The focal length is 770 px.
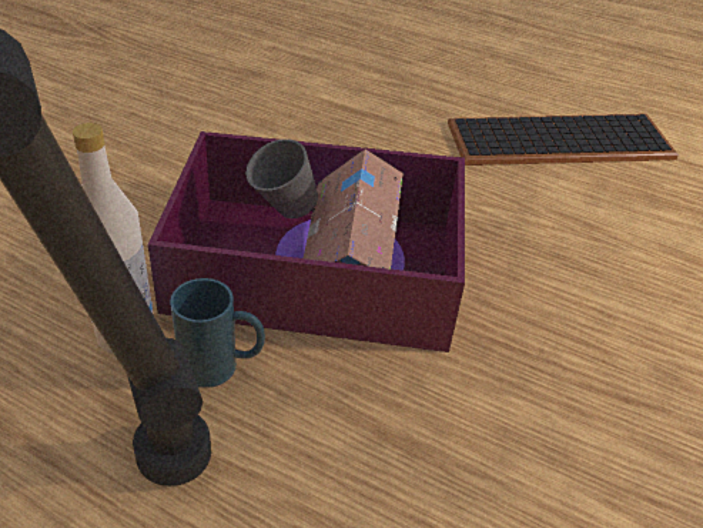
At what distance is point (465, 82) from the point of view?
4.949 ft

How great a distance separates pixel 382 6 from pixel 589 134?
0.633 m

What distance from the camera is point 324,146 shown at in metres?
1.096

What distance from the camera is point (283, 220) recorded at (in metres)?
1.151

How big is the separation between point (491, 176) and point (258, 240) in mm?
410

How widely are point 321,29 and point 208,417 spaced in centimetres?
103.8

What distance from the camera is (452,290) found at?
0.909 meters

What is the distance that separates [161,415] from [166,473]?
90 millimetres

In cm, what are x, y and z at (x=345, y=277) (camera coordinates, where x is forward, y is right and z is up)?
(91.3, -0.8, -1.6)

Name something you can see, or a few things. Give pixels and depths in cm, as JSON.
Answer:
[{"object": "box", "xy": [355, 214], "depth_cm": 93.7}, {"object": "keyboard", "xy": [559, 139], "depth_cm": 134.0}, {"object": "mug", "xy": [211, 334], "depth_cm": 84.9}, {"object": "cup", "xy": [280, 170], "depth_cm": 103.9}]

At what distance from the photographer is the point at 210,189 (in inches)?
45.81

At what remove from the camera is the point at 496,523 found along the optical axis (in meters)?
0.806

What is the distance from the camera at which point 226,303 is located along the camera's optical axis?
0.892 meters

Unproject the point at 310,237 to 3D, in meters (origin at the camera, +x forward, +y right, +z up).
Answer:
(1.005, -0.055, 0.035)

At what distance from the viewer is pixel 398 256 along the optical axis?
3.555 feet
